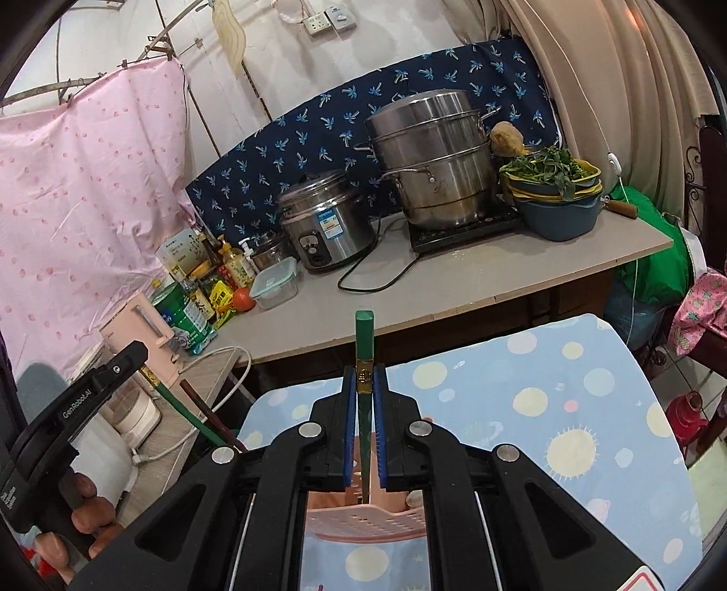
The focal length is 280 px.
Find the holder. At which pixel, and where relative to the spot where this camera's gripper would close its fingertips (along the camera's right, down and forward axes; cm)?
(368, 523), offset (0.2, 15.0, 6.0)

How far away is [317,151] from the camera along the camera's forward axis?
86.7 cm

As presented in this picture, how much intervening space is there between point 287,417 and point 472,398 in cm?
31.6

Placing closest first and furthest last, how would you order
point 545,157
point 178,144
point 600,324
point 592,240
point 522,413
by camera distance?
point 522,413 < point 600,324 < point 545,157 < point 592,240 < point 178,144

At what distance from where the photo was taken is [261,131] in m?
0.824

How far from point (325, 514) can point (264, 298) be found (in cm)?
65.8

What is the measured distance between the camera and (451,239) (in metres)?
0.621

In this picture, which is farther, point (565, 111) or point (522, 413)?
point (565, 111)

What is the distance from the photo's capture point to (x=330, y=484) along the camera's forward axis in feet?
0.210

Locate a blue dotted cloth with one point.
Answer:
[568,400]

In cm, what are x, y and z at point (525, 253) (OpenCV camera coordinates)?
(33.6, -10.9, 51.6)

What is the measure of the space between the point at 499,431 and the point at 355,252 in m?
0.617

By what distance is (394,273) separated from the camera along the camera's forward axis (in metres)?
0.656

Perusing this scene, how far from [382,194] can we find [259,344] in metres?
0.676

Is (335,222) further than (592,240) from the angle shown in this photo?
Yes

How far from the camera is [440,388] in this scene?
0.387m

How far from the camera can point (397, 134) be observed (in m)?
0.529

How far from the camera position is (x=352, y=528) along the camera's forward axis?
19.9cm

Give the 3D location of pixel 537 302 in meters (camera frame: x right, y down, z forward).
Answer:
(0.420, -0.007, 0.598)

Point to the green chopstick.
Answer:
(181, 407)
